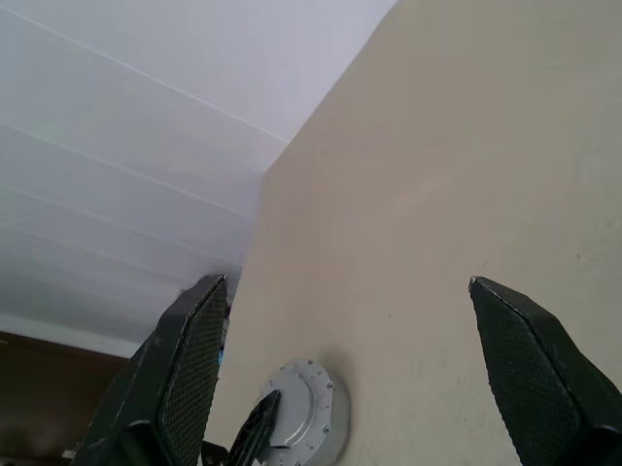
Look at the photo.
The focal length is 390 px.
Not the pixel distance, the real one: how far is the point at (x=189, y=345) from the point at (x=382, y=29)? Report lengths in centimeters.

about 57.9cm

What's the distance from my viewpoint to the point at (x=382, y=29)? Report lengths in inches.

about 21.4in

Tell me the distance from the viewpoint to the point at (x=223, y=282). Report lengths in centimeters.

about 9.9cm

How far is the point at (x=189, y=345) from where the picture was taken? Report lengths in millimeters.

about 75mm

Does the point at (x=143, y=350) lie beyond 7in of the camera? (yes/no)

no

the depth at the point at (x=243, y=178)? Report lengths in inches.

about 32.9in

